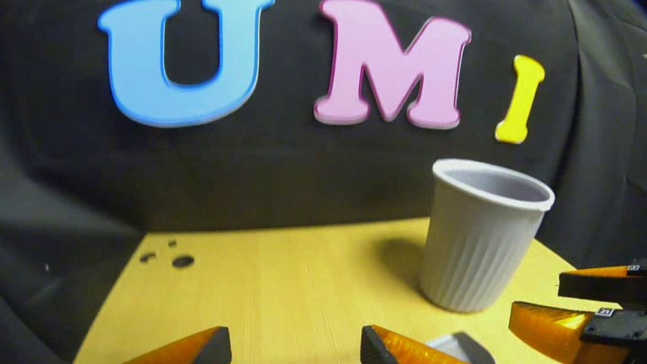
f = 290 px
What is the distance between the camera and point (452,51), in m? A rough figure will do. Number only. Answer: 0.48
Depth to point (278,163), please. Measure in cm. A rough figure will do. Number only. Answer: 53
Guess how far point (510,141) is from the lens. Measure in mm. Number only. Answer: 633
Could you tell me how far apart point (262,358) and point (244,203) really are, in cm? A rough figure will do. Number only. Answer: 36
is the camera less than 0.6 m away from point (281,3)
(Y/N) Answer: Y
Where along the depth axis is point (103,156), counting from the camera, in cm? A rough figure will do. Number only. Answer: 42
